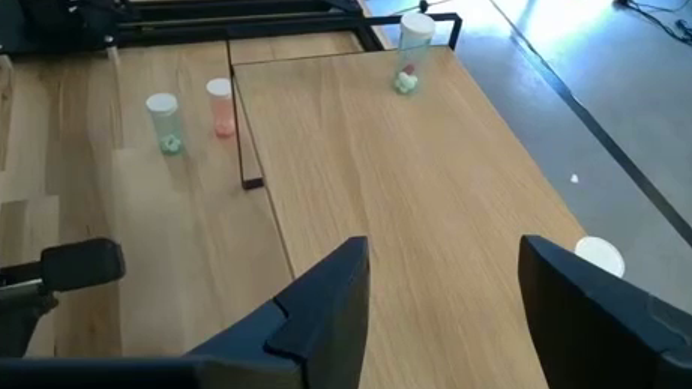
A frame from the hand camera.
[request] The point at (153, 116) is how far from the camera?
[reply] Depth: 48.6 cm.
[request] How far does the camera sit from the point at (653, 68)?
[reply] 226.6 cm from the camera.
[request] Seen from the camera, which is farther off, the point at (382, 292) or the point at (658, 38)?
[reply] The point at (658, 38) lies farther out.
